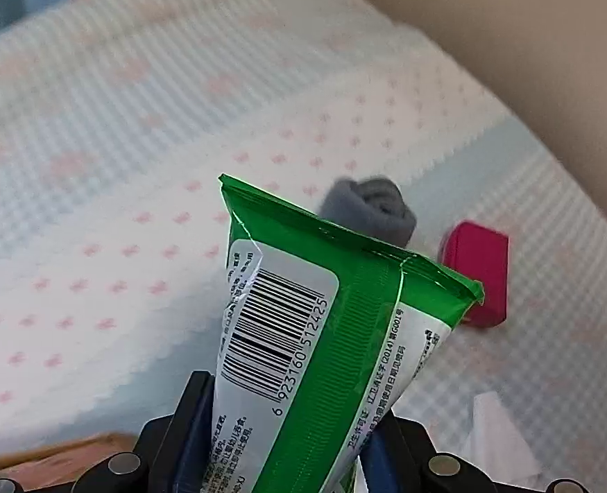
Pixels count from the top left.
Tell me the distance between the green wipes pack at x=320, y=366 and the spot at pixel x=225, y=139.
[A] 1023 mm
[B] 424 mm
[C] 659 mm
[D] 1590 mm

[B]

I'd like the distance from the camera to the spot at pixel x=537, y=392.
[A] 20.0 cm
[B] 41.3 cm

[B]

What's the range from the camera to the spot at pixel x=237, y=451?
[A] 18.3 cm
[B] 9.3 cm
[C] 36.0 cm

[B]

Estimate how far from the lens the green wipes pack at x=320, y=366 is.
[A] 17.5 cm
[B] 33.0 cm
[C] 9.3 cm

[C]

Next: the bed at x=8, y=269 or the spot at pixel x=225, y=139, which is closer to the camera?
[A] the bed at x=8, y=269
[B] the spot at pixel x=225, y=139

[A]

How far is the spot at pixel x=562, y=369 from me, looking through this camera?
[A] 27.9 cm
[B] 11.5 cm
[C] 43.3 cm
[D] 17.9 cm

[C]

